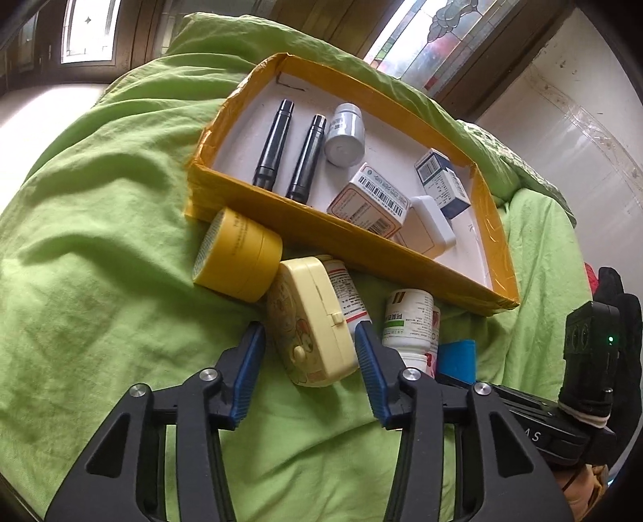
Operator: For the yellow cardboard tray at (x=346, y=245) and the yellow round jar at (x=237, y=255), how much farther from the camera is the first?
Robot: 3.4 cm
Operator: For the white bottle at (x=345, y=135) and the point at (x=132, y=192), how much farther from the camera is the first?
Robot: 6.6 cm
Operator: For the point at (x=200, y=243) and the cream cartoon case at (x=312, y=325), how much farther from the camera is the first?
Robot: 2.4 cm
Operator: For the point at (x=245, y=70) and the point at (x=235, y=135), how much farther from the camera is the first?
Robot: 5.6 cm
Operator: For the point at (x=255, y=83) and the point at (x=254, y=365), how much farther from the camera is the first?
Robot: 7.8 cm
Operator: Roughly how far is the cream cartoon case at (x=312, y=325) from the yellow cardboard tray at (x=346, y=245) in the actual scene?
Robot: 5.4 cm
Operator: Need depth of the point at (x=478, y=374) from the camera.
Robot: 17.6 cm
